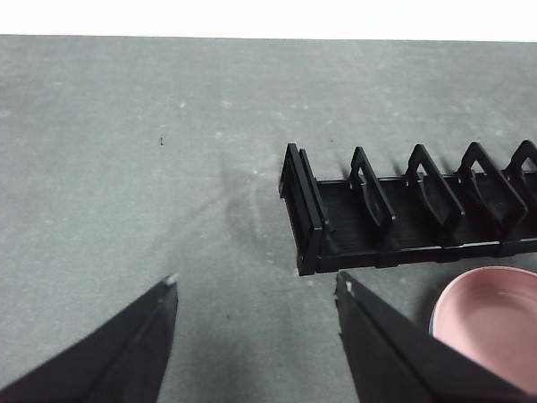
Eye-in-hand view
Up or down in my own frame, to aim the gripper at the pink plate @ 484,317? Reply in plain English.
The gripper should go down.
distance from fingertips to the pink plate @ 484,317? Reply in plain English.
Around 37.0 cm, I'd say.
